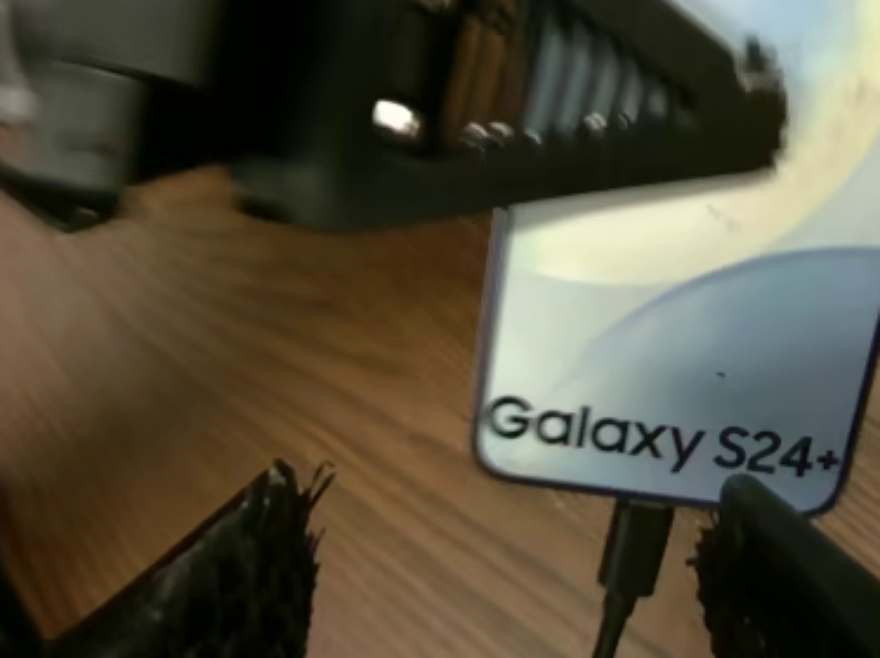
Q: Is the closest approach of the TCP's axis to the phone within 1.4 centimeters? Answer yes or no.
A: no
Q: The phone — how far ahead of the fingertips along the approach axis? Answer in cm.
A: approx. 5.4 centimeters
